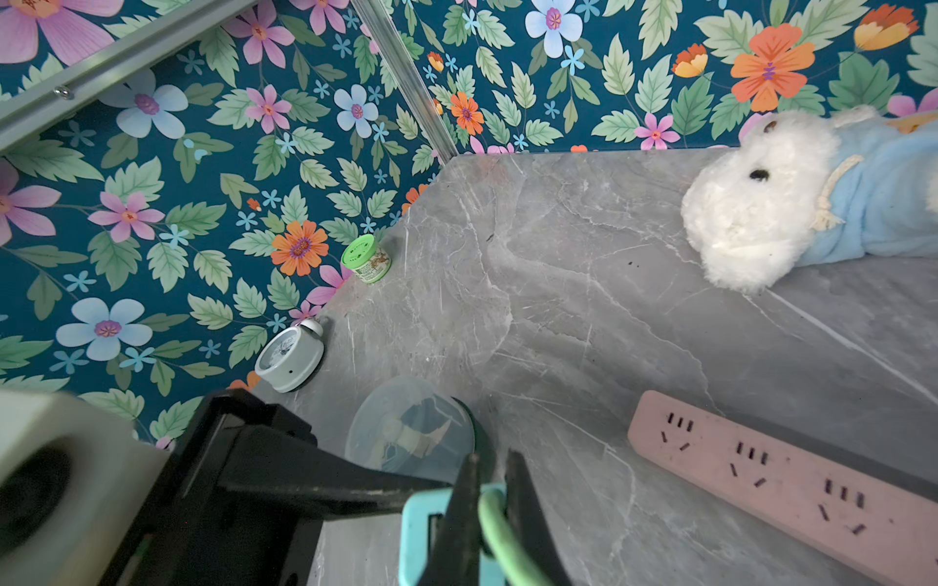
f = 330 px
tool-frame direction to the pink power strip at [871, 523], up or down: down
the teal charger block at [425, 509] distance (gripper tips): 0.8 inches
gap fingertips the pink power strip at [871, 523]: 9.0 inches
